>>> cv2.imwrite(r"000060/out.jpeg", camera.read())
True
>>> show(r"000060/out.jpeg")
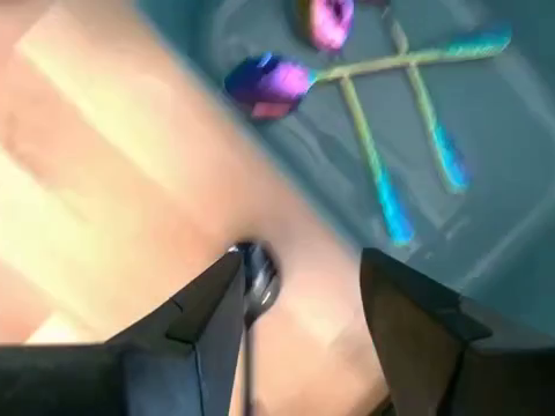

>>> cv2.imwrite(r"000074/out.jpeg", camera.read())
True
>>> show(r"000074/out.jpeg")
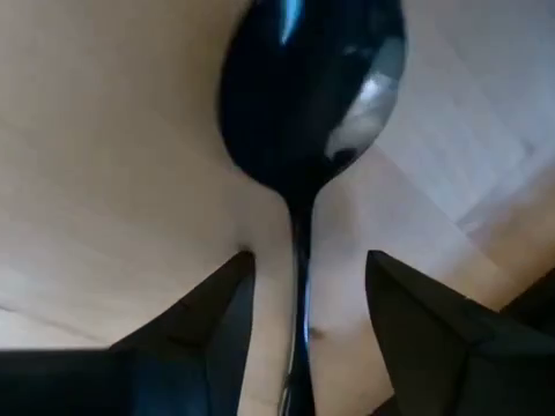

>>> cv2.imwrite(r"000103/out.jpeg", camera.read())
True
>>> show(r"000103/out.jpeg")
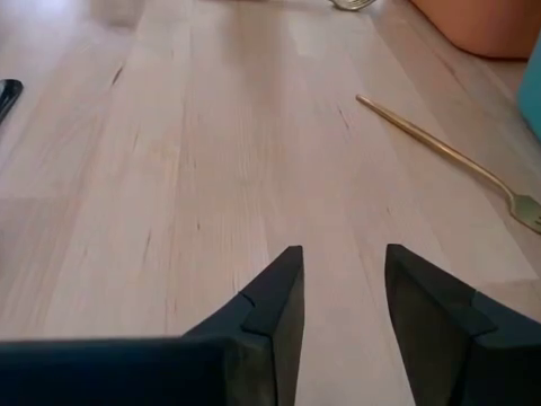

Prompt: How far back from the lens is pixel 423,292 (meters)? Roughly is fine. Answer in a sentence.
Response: The depth is 0.07 metres.

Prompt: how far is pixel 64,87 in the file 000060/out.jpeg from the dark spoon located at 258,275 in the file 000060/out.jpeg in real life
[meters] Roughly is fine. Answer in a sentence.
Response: That's roughly 0.16 metres.

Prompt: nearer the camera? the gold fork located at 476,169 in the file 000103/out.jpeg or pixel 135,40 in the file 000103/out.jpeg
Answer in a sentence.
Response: It looks like the gold fork located at 476,169 in the file 000103/out.jpeg is nearer.

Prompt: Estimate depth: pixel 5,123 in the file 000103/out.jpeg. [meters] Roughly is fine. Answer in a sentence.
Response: Its depth is about 0.25 metres.

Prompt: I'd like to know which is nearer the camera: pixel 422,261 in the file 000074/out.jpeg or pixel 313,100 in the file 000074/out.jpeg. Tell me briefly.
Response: Should be pixel 313,100 in the file 000074/out.jpeg.

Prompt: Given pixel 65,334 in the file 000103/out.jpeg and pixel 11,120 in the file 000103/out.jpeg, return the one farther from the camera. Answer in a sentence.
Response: Pixel 11,120 in the file 000103/out.jpeg is further away.

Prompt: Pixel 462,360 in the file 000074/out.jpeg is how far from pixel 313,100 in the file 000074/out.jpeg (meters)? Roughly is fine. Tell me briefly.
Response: Best guess: 0.06 metres.

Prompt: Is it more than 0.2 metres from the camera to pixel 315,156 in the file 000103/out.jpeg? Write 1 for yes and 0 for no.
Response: 1

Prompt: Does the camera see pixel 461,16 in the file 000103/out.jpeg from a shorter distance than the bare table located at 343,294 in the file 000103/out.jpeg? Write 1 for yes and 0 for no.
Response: 0

